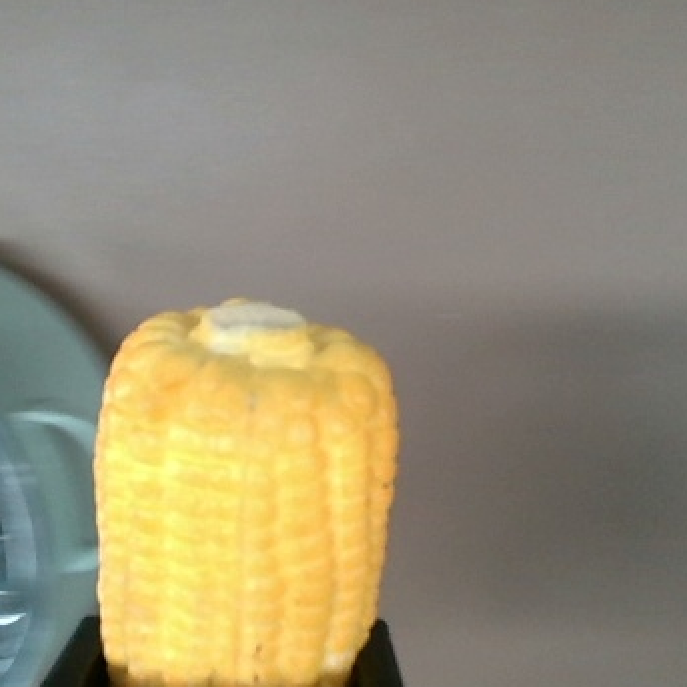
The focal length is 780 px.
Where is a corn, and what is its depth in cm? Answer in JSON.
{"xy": [250, 422], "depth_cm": 11.1}
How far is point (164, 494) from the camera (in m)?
0.115
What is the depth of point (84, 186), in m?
0.405
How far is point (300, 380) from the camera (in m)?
0.117
